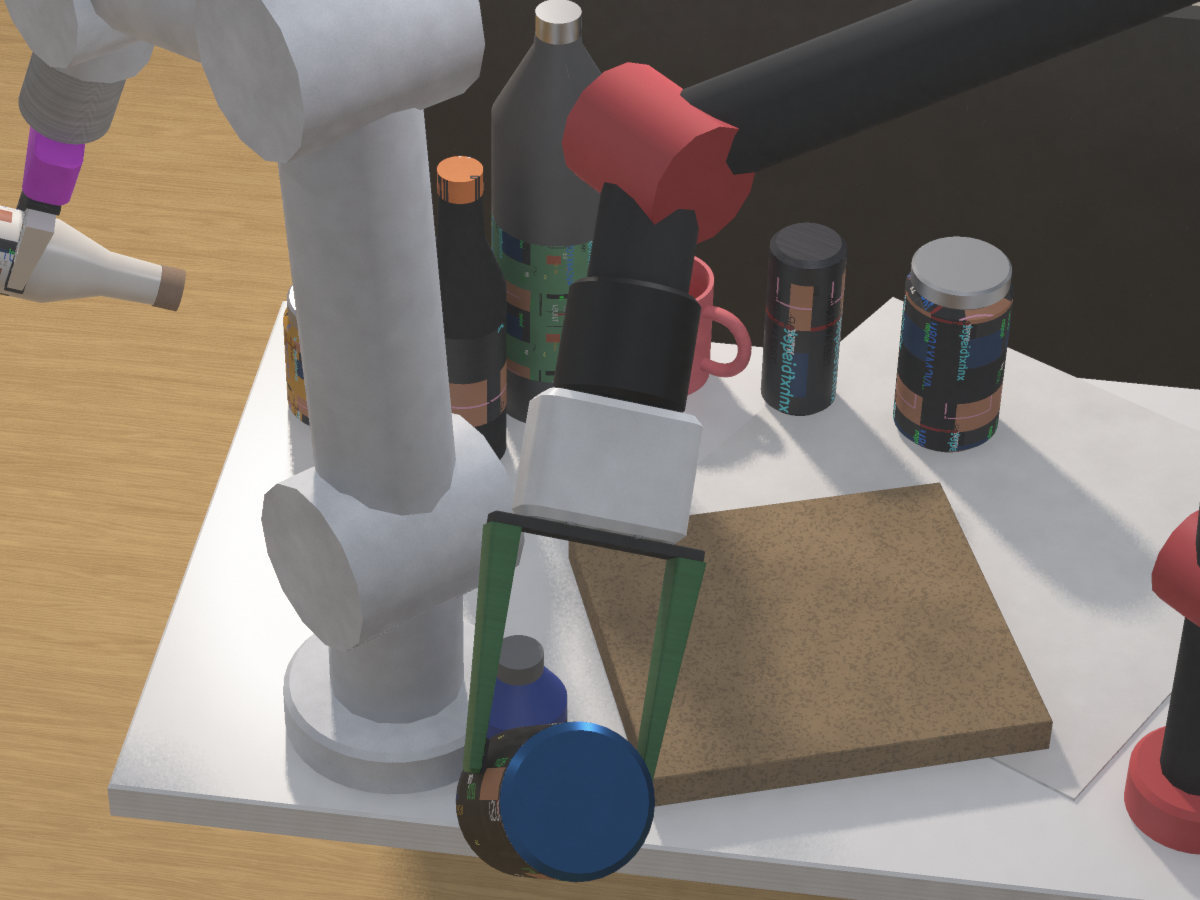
Input: What's the range from the camera to the can at pixel 557,802?
a. 223 centimetres
b. 151 centimetres
Output: b.
Input: Is the surface at 705,271 more than 300 centimetres from where the picture was taken?
a. No
b. Yes
Output: a.
Input: What's the depth to the bottle at pixel 471,302?
a. 215 centimetres
b. 370 centimetres
Output: a.
Input: Check the photo: how much farther is the surface at 834,208 than the surface at 415,607?
a. 37 centimetres
b. 68 centimetres
Output: b.
Input: Identify whichever of the surface at 510,737 and the surface at 507,106 lies farther from the camera.
a. the surface at 510,737
b. the surface at 507,106
Output: b.
Input: Is the surface at 980,734 nearer to the camera than the surface at 487,226, or the other way round?
a. the surface at 487,226
b. the surface at 980,734
Output: b.
Input: Between the bottle at pixel 471,302 and the can at pixel 557,802, how far is it?
a. 109 centimetres
b. 70 centimetres
c. 171 centimetres
Output: b.
